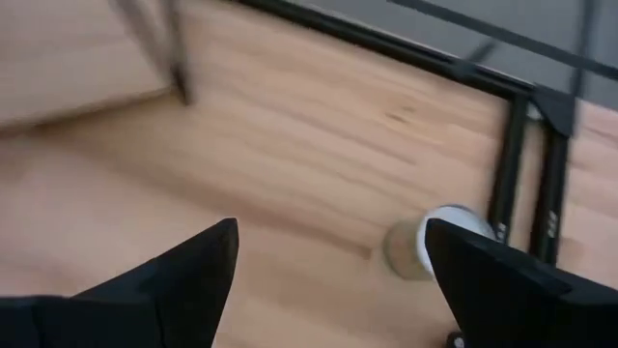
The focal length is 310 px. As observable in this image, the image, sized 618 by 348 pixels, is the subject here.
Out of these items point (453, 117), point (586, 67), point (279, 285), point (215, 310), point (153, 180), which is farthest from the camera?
point (586, 67)

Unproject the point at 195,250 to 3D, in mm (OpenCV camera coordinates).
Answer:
(-28, 19, 79)

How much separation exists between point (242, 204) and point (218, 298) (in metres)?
0.277

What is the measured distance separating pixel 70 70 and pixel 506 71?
1.754ft

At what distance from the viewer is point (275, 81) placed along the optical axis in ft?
1.345

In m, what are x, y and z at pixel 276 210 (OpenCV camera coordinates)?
(-0.034, 0.039, 0.361)

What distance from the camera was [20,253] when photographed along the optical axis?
1.095ft

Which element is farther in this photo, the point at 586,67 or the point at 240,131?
the point at 586,67

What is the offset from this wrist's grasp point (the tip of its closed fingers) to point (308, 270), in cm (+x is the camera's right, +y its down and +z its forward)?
(-0.8, 8.4, 23.4)

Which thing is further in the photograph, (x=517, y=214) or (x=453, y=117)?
(x=453, y=117)

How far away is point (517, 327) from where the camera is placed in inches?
2.69

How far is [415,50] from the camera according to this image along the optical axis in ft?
1.380

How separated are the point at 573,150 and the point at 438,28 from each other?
53.72 inches

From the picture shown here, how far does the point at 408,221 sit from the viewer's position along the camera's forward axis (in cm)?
33.3

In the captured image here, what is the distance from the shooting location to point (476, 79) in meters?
0.414

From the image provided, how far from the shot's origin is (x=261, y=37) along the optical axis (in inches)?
16.90

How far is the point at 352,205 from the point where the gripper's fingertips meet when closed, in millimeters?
262

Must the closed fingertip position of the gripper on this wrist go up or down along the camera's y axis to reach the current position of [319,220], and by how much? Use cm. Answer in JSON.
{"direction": "down", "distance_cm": 3.2}

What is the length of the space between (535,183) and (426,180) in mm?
133

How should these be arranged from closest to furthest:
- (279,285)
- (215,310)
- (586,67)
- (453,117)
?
(215,310), (279,285), (453,117), (586,67)

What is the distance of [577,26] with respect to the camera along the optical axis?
5.172 ft

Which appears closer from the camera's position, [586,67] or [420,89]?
[420,89]

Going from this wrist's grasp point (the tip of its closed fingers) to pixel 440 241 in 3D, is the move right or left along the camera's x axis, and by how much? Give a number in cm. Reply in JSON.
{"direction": "right", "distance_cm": 3.2}

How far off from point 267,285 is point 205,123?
20.7 cm

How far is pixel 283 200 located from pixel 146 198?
156 millimetres

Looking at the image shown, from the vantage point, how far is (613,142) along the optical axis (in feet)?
1.317

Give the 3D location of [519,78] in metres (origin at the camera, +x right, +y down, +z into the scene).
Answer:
(0.280, -0.128, 0.411)
